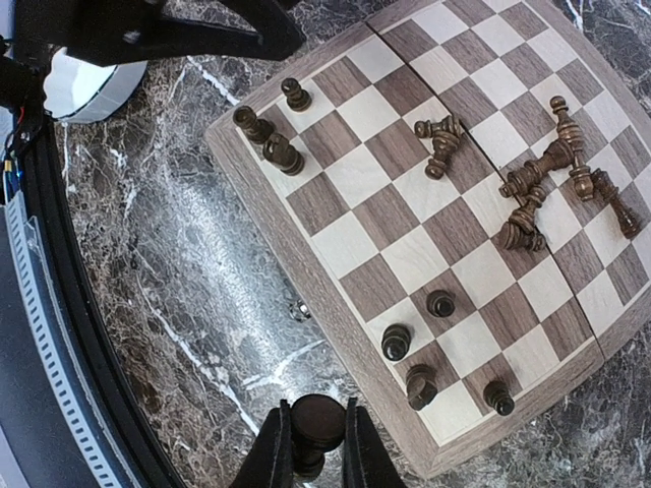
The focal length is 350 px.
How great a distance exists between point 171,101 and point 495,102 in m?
0.262

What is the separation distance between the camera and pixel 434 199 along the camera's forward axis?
0.645 ft

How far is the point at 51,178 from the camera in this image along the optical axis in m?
0.308

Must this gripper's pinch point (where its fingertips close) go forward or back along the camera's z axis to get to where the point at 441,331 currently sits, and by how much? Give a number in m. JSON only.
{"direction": "forward", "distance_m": 0.097}

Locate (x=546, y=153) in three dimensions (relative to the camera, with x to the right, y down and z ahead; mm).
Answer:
(137, -55, 171)

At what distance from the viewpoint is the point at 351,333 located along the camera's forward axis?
0.202 metres

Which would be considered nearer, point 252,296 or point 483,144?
point 483,144

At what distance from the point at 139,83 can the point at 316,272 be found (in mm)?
259

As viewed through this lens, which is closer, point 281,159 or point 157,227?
point 281,159

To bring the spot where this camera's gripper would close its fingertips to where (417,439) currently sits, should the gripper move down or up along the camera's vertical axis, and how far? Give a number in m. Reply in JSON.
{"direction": "down", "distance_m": 0.069}

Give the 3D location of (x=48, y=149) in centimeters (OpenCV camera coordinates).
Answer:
(-31.4, -11.2, 31.5)

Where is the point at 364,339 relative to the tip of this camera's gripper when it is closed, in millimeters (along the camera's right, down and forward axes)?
(28, 4, 107)

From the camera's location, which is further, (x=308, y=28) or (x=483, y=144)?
(x=308, y=28)

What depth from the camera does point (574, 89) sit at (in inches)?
7.04

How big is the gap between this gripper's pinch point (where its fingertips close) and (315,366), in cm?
14.0

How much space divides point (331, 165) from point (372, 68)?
7.4 cm

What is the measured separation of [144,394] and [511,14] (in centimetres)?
42.6

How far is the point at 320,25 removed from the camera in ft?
0.820

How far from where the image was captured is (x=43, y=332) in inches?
11.48

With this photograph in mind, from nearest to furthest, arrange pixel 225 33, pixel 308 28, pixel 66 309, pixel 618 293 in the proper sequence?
pixel 225 33 < pixel 618 293 < pixel 308 28 < pixel 66 309

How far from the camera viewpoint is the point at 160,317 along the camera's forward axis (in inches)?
10.24

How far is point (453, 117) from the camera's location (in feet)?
0.601

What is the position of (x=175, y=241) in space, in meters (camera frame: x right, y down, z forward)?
(-0.111, -0.003, 0.262)

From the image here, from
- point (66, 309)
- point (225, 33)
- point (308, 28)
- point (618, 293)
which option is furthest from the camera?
point (66, 309)

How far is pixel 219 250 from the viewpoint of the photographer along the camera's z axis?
9.92 inches

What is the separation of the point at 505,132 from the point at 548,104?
0.043 m

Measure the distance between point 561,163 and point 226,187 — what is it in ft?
0.757
